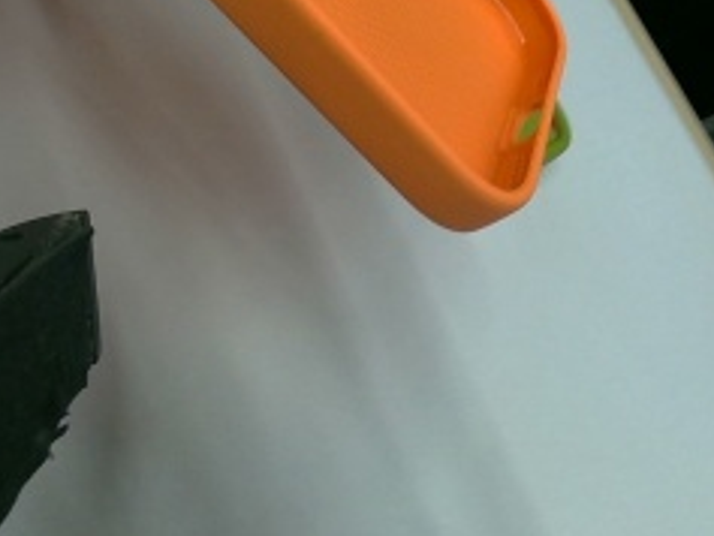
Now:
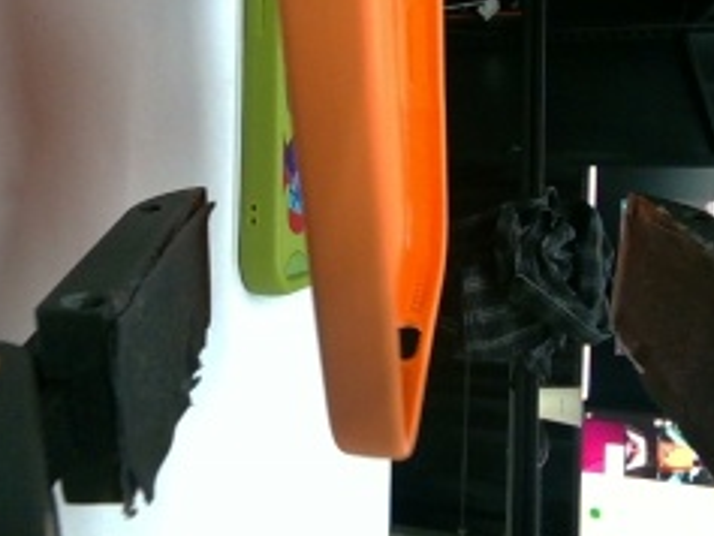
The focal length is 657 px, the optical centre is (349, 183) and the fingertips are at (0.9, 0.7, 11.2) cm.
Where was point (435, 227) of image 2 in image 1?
[544, 17]
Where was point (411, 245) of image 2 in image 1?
[525, 40]
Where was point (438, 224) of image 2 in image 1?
[547, 14]
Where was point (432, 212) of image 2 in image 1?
[533, 6]
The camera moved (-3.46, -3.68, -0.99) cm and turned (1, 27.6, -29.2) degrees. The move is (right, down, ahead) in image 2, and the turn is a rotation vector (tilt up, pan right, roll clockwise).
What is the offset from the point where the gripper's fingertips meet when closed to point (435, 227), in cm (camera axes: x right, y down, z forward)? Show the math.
In image 1: (544, 17)
Lens distortion: small
Without the rotation = (544, 17) rotated by (-1, -27.6, 29.2) degrees = (285, 69)
Parallax in y = 69 − 227 = -158 px
Pixels from centre = 69 − 183 = -114 px
Depth = (focal length × move down − pixels from centre × move ahead) / parallax = (657 × (-3.68) − (-114) × (-0.99)) / (-158) = (-2417.76 − 112.86) / (-158) = -2530.62 / (-158) = 16.0 cm
Right of the camera = (x − centre x) × depth / focal length = (435 − 349) × 16.0 / 657 = 2.1 cm
Down from the camera = (y − centre y) × depth / focal length = (227 − 183) × 16.0 / 657 = 1.1 cm
Offset = (right, down, depth) − fingertips = (2.1, 1.1, 16.0) − (0.9, 0.7, 11.2) = (1.2, 0.4, 4.8) cm
Between the fingers? no
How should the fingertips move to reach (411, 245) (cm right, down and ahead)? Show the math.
In image 1: (525, 40)
Lens distortion: small
Without the rotation = (525, 40) rotated by (-1, -27.6, 29.2) degrees = (259, 78)
Parallax in y = 78 − 245 = -167 px
Pixels from centre = 78 − 183 = -105 px
Depth = (focal length × move down − pixels from centre × move ahead) / parallax = (657 × (-3.68) − (-105) × (-0.99)) / (-167) = (-2417.76 − 103.95) / (-167) = -2521.71 / (-167) = 15.1 cm
Right of the camera = (x − centre x) × depth / focal length = (411 − 349) × 15.1 / 657 = 1.4 cm
Down from the camera = (y − centre y) × depth / focal length = (245 − 183) × 15.1 / 657 = 1.4 cm
Offset = (right, down, depth) − fingertips = (1.4, 1.4, 15.1) − (0.9, 0.7, 11.2) = (0.5, 0.7, 3.9) cm
Between the fingers? no
